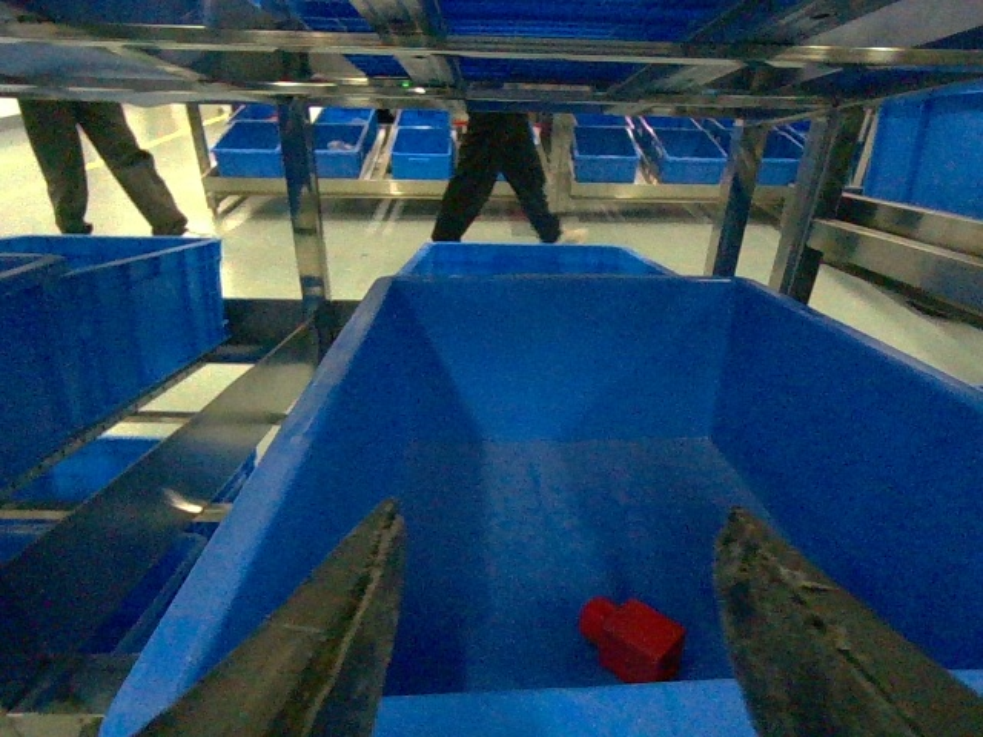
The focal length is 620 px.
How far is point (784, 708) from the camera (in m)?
0.078
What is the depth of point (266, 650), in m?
0.067
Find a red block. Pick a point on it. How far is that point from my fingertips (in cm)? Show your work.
Where the fingertips would meet: pixel (551, 521), depth ≈ 10.1 cm
Red block: pixel (633, 639), depth ≈ 34.0 cm
Forward = object depth − fingertip depth = 34.0 − 10.1 = 23.9 cm
Right of the fingertips ≈ 6.7 cm
Down from the fingertips ≈ 12.0 cm
Total distance = √(forward² + right² + down²) = √(23.9² + 6.7² + 12.0²) = 27.6 cm
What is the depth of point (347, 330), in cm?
41.3
